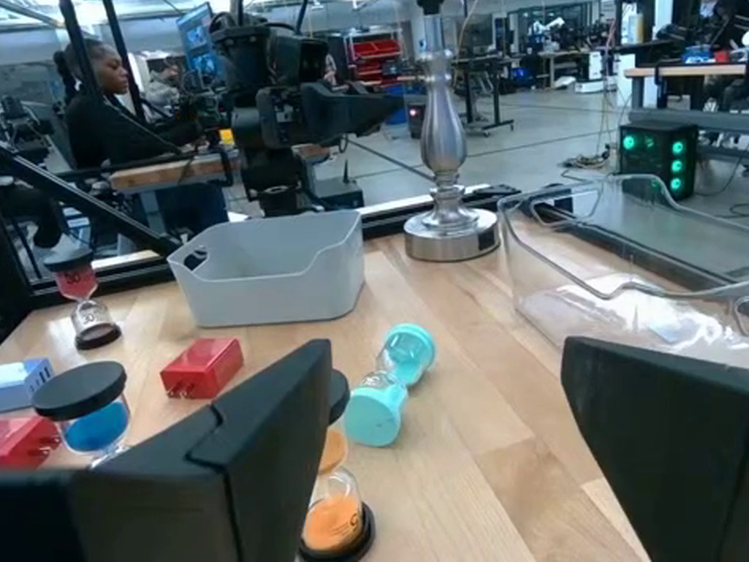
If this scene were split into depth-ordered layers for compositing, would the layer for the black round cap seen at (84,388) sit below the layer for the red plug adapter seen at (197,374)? No.
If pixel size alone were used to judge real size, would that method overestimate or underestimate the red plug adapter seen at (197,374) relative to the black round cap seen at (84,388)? Underestimate.
